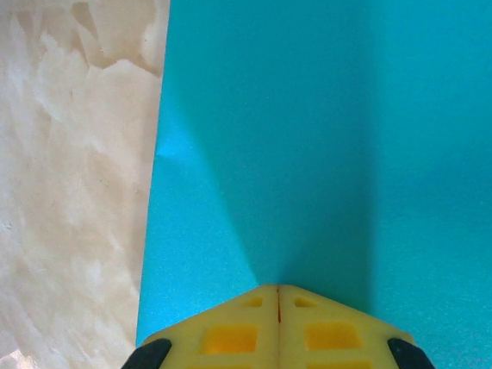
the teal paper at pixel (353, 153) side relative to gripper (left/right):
right
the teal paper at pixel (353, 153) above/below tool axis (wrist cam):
up: 4.4 cm
